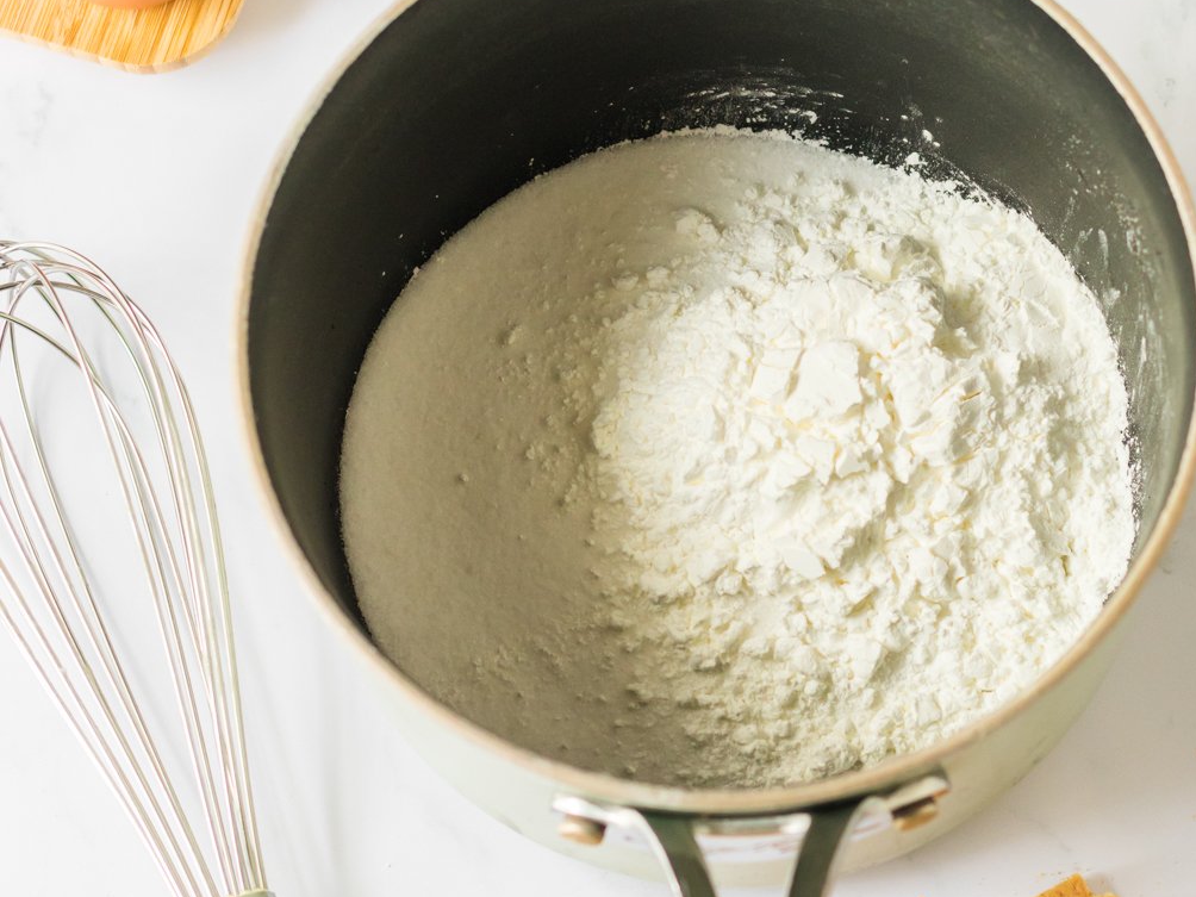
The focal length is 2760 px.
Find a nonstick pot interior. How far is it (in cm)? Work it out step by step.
Pixel: (678, 67)
Edges: (279, 182), (1128, 93)
Size in pixels = sqrt((1128 - 279)^2 + (182 - 93)^2) = 854 px
Actual size: about 17.5 cm
Depth = focal length * actual size / size in pixels = 2760 * 17.5 / 854 = 56.6 cm
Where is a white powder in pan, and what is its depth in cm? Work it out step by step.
Pixel: (734, 459)
Edges: (341, 491), (1126, 434)
Size in pixels = sqrt((1126 - 341)^2 + (491 - 434)^2) = 787 px
Actual size: about 16.0 cm
Depth = focal length * actual size / size in pixels = 2760 * 16.0 / 787 = 56.1 cm
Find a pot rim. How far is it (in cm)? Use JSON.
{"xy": [834, 783], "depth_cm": 46.9}
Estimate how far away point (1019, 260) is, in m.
0.58
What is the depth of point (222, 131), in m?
0.64
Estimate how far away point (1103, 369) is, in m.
0.57
